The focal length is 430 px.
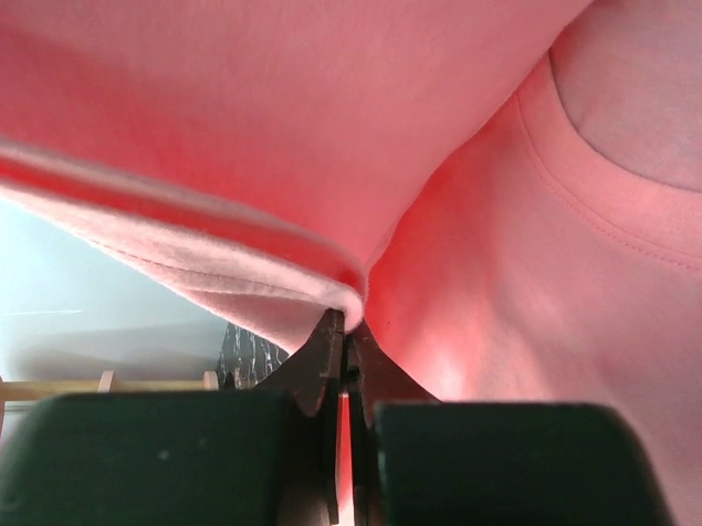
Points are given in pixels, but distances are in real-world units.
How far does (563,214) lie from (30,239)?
671 millimetres

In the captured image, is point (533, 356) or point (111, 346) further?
point (111, 346)

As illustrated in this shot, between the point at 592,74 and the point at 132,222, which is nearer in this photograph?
the point at 132,222

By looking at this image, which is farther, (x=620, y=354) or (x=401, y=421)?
(x=620, y=354)

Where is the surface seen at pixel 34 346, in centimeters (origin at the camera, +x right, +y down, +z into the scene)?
(-52.2, 13.8, 70.4)

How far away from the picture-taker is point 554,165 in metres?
0.149

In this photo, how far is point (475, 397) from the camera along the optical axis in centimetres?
17.3

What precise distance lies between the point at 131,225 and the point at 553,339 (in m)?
0.130

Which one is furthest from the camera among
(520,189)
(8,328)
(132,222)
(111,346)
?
(111,346)

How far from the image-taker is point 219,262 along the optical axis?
0.365 ft

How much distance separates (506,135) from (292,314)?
0.111 meters

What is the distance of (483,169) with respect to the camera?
0.182m

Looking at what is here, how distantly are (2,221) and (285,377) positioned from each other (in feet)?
2.122

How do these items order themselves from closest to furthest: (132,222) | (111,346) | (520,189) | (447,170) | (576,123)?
1. (132,222)
2. (576,123)
3. (520,189)
4. (447,170)
5. (111,346)

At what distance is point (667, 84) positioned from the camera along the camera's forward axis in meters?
0.116

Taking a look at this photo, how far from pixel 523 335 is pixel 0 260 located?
0.698m

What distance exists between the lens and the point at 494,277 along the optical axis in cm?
17.1

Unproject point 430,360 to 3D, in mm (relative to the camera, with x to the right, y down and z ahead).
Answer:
(38, 47, 204)

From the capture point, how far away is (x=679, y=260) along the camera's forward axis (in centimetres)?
10.9

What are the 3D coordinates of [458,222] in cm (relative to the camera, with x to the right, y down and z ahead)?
(4.9, -1.8, 19.6)

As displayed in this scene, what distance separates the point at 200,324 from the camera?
30.46 inches

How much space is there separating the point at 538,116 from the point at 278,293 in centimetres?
11.4

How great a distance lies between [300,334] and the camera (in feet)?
0.460
